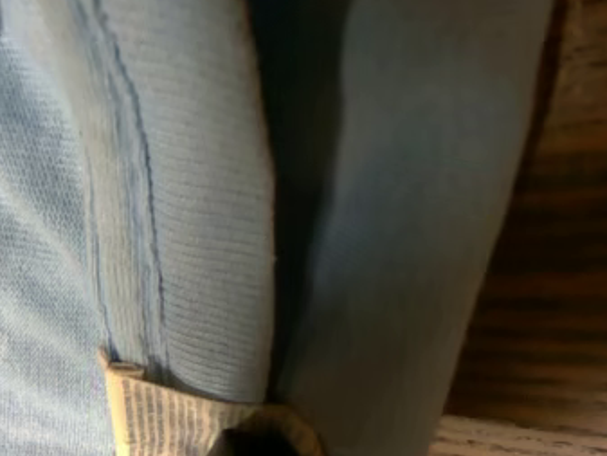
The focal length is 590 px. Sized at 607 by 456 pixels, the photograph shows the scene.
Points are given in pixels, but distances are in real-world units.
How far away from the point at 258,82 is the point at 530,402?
0.059m

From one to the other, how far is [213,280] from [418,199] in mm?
26

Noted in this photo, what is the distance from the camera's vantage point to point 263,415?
3.19 inches

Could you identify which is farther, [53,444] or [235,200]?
[53,444]

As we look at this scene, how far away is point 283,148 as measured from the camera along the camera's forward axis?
0.068m

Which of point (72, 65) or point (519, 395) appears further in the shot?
point (519, 395)

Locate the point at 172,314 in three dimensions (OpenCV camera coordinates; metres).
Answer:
(-0.017, 0.011, 0.073)

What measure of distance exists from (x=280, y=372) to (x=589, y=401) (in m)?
0.042

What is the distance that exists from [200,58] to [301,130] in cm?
1.4

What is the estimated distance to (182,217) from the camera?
67mm

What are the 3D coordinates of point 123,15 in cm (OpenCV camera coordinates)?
(-1.8, -2.1, 5.8)

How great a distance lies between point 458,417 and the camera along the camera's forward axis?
0.092 metres

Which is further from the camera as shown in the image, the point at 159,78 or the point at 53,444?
the point at 53,444

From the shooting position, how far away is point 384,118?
66mm

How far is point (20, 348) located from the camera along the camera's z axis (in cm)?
8.5

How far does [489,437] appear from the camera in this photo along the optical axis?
0.091 meters

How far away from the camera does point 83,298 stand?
79 mm

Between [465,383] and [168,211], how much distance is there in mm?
51

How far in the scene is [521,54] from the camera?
0.064m

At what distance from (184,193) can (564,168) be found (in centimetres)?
4.3

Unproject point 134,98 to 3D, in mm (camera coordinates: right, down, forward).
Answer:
(-18, -14, 62)
